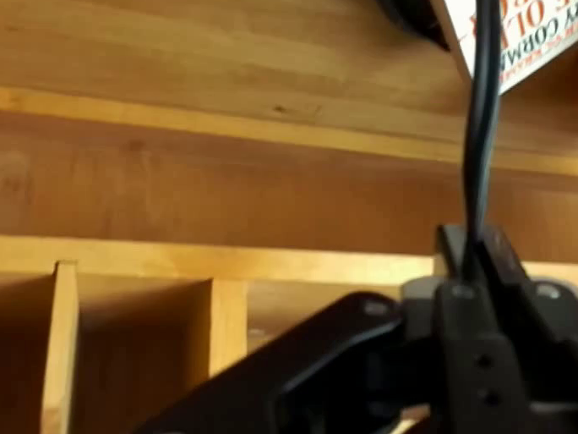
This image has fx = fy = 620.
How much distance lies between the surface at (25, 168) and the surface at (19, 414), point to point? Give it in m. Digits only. 0.161
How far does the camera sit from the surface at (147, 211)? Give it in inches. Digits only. 18.0
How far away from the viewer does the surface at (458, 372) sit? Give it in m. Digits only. 0.093
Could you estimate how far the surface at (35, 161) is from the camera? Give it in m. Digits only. 0.449
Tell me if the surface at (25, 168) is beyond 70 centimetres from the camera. no
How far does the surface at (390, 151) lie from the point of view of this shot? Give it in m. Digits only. 0.494
